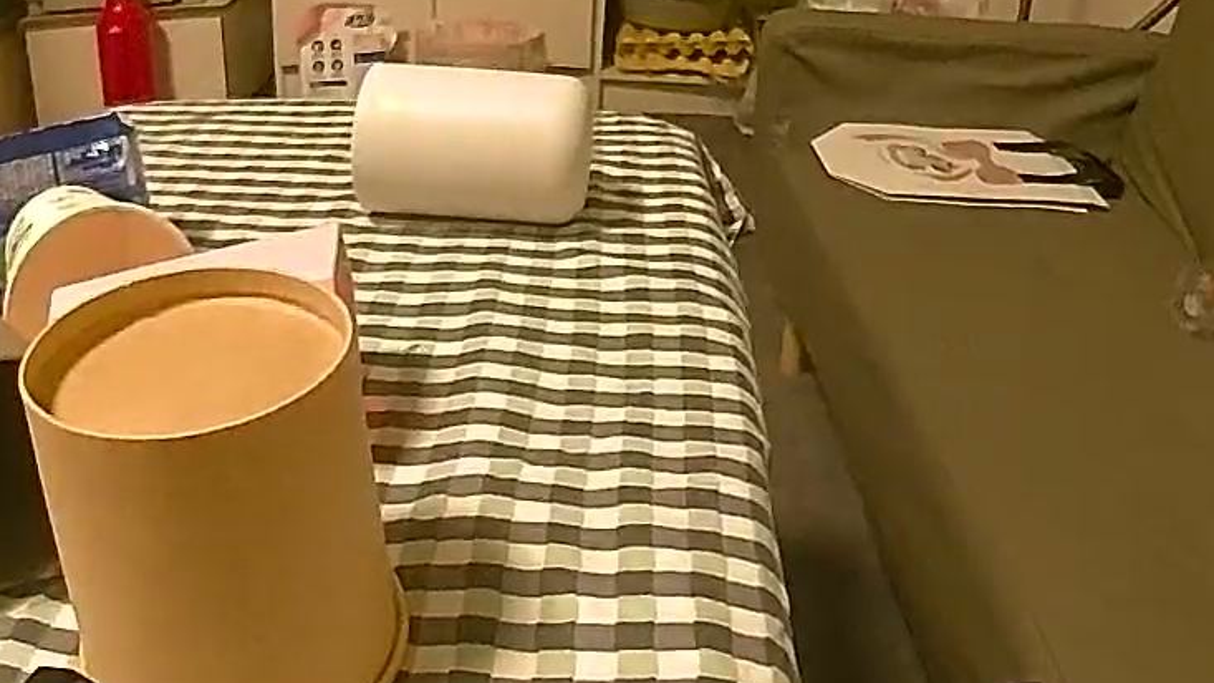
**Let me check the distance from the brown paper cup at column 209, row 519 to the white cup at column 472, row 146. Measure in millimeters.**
281mm.

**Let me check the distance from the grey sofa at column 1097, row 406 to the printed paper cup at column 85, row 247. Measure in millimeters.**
709mm.

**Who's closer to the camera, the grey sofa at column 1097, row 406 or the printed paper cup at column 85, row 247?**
The printed paper cup.

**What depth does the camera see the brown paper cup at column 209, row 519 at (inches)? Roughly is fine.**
7in.

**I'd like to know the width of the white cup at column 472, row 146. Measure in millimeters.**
71mm.

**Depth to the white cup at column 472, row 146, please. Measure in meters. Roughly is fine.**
0.43m.

